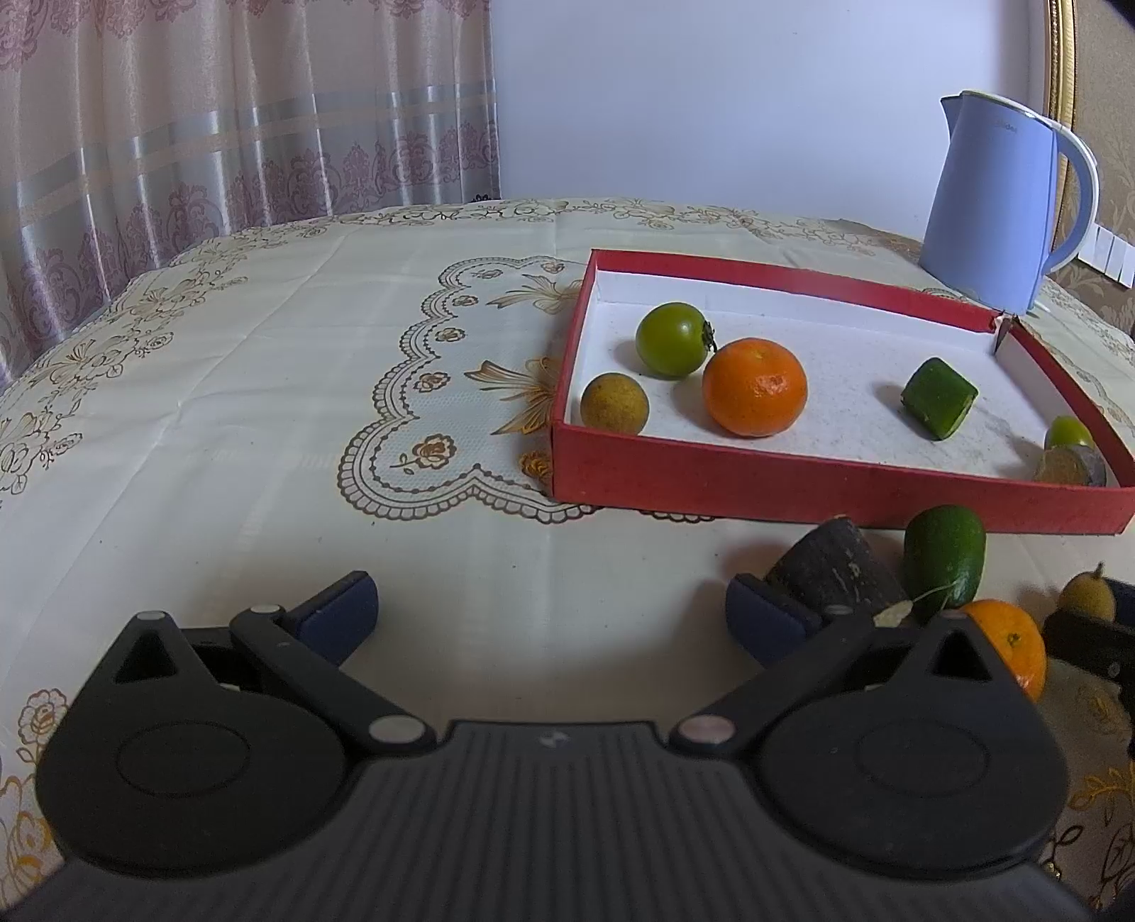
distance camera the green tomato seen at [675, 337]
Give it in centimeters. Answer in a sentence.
The range from the camera to the green tomato seen at [675, 337] is 23.2 cm.
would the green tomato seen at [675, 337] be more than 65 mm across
nope
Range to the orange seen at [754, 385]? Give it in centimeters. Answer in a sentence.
Looking through the camera, the orange seen at [754, 385] is about 19.7 cm away.
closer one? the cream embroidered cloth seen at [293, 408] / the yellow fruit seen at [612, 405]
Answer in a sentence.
Of the cream embroidered cloth seen at [293, 408] and the yellow fruit seen at [612, 405], nearest the camera position is the yellow fruit.
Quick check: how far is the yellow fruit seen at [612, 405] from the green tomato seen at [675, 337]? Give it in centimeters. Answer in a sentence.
Measured in 3D, the distance from the yellow fruit seen at [612, 405] to the green tomato seen at [675, 337] is 5.8 cm.
